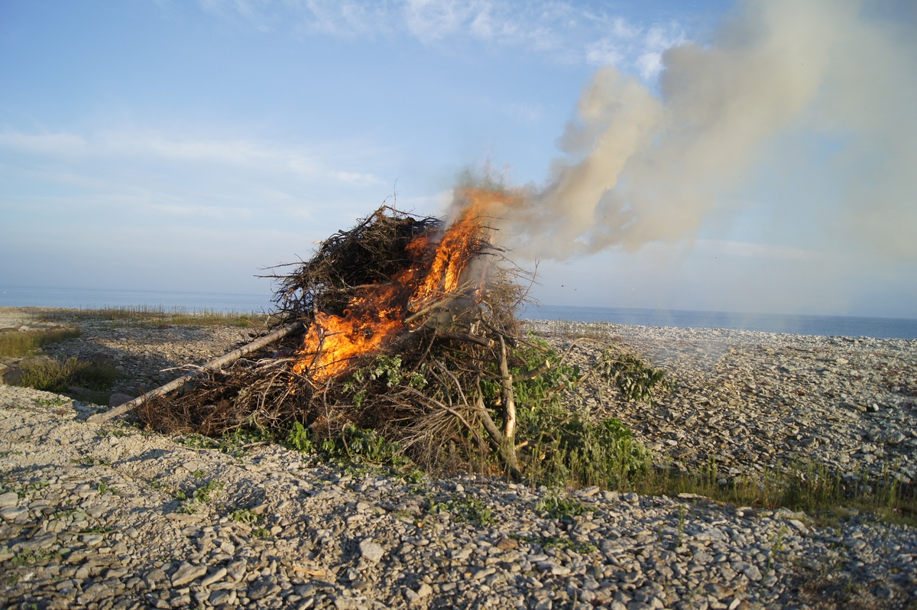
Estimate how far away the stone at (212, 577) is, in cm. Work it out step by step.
Opposite edges: (200, 585), (227, 570)
Actual span ≈ 17.2 cm
Span in the image = √((227 - 200)² + (585 - 570)²) = 31 px
Focal length ≈ 690 px
Depth = focal length × actual span / span in the image = 690 × 17.2 / 31 = 382.8 cm
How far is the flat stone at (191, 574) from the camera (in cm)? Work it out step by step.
Opposite edges: (171, 584), (206, 566)
Actual span ≈ 21.8 cm
Span in the image = √((206 - 171)² + (584 - 566)²) = 39 px
Depth = focal length × actual span / span in the image = 690 × 21.8 / 39 = 385.7 cm
